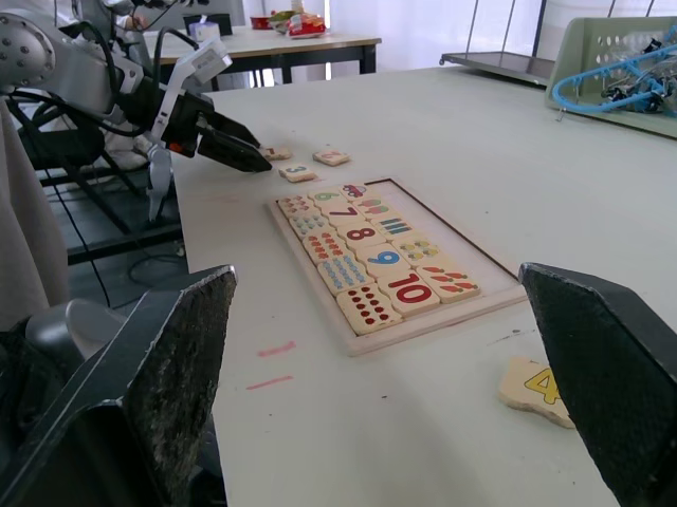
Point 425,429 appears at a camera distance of 179 mm.
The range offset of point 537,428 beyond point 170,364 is 110 mm.
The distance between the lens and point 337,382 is 204 mm.
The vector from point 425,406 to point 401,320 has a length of 54 mm.
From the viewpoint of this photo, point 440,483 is 159 mm away.
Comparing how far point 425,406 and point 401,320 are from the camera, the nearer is point 425,406.
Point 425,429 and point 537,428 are 48 mm apart.
